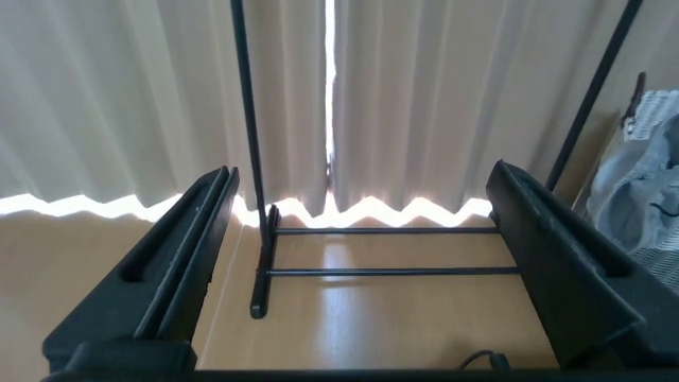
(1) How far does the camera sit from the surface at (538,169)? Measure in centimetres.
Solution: 108.8 cm from the camera.
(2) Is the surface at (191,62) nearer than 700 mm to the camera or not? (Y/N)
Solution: N.
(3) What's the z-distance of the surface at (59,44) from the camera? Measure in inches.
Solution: Estimated at 33.8 in.
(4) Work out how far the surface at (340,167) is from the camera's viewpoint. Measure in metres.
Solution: Approximately 1.078 m.
